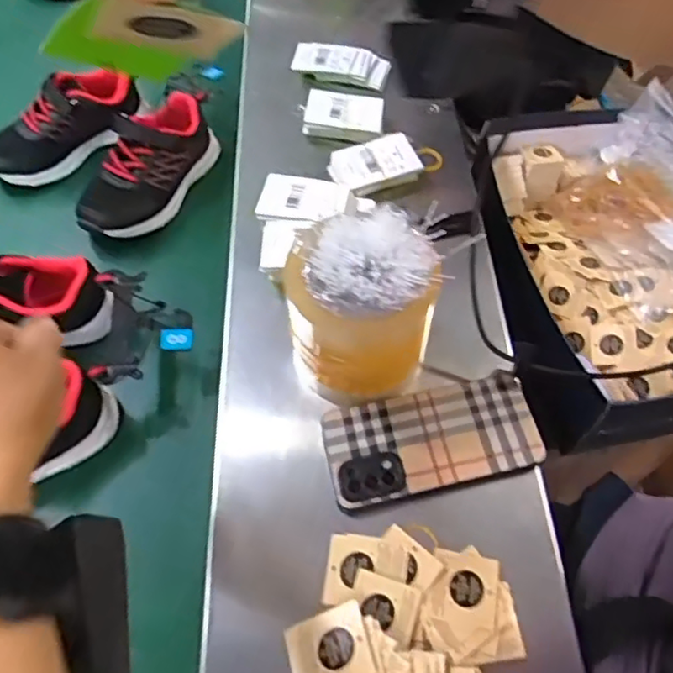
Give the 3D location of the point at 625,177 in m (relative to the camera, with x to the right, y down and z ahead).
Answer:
(0.347, -0.191, 0.691)

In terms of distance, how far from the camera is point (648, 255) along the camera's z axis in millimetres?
638

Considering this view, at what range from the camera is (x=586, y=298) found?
0.636m

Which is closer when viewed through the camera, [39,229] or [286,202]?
[286,202]

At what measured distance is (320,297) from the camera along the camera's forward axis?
0.391 meters

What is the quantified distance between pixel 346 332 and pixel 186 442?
182mm

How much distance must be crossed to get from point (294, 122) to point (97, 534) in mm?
495

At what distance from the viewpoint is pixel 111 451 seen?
0.500 m

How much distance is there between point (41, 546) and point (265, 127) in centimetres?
50.8

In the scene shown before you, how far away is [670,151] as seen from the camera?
0.680 metres

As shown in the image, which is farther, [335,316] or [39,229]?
[39,229]

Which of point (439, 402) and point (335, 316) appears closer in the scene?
point (335, 316)

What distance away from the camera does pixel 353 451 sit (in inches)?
18.05

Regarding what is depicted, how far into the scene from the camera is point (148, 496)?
488 millimetres

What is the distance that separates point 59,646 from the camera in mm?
210

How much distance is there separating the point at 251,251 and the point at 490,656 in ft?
1.273

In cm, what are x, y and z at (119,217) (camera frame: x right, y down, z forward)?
(-19.8, -11.1, 57.3)

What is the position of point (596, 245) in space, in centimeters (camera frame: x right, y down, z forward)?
(29.6, -10.3, 66.5)

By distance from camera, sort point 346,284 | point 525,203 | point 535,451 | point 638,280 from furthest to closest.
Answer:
point 525,203
point 638,280
point 535,451
point 346,284

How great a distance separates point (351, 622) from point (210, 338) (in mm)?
255

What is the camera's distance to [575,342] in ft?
2.068

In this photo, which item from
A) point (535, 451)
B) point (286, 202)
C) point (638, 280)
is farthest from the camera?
point (638, 280)

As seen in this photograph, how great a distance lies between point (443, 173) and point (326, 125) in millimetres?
136
